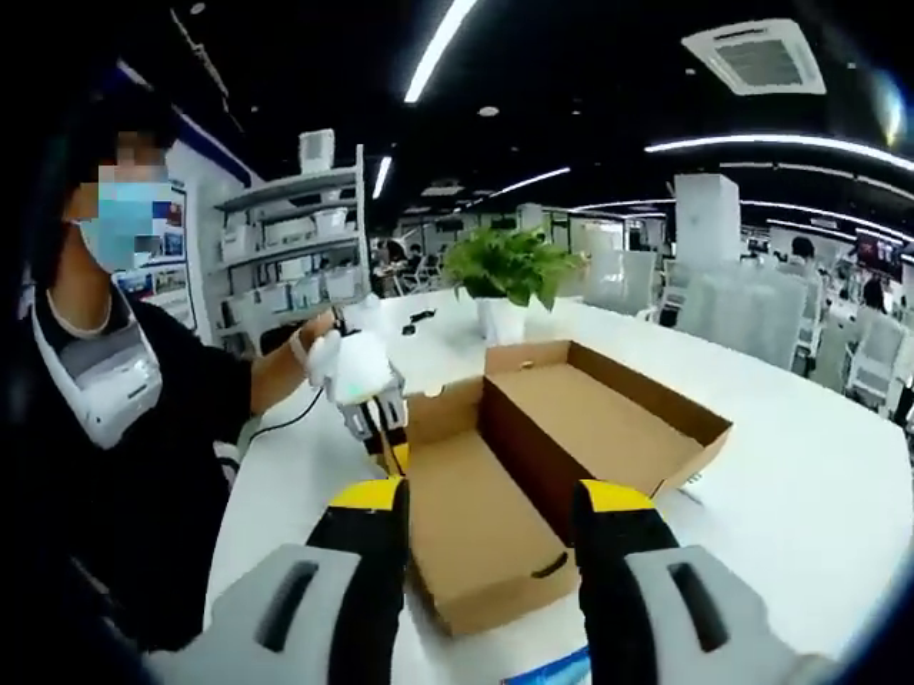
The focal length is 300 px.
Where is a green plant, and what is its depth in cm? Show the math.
Position in the image: (511, 264)
Endpoints: (446, 254), (566, 274)
Apparent size = sqrt((566 - 446)^2 + (274 - 254)^2) = 122 px
True size ≈ 33.5 cm
Depth = focal length * true size / apparent size = 300 * 33.5 / 122 = 82.4 cm
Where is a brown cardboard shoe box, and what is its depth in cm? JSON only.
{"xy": [557, 414], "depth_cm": 33.0}
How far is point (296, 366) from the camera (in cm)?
40.9
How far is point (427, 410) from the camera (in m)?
0.411
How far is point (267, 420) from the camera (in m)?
0.501
